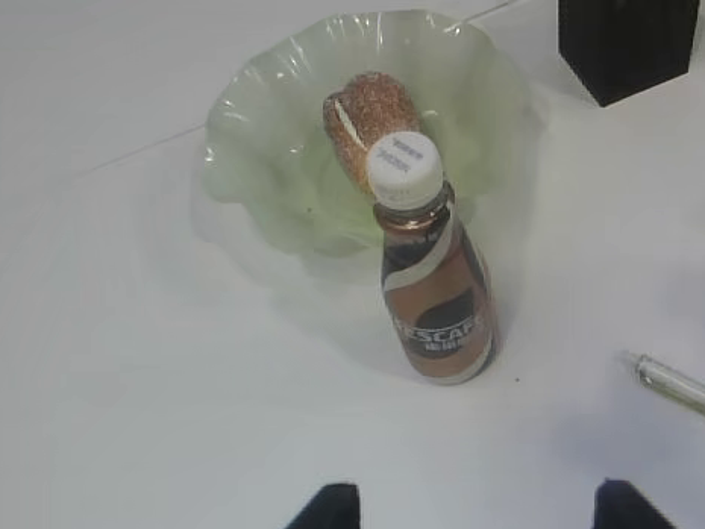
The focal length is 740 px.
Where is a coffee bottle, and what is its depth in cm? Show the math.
Position in the image: (434, 272)
Edges: (383, 265), (475, 249)
Apparent size = √((475 − 383)² + (265 − 249)²) = 93 px
Real size ≈ 4.7 cm
Depth = focal length × real size ÷ apparent size = 740 × 4.7 ÷ 93 = 37.4 cm
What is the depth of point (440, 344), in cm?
39.8
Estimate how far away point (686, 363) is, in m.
0.431
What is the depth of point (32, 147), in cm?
59.9
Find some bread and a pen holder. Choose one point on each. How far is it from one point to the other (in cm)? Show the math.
Bread: at (373, 106), depth ≈ 47.7 cm
Pen holder: at (626, 46), depth ≈ 50.4 cm
Offset across the image ≈ 17.4 cm
Depth offset = 50.4 − 47.7 = 2.7 cm
Distance = √(offset across the image² + depth offset²) = √(17.4² + 2.7²) = 17.6 cm
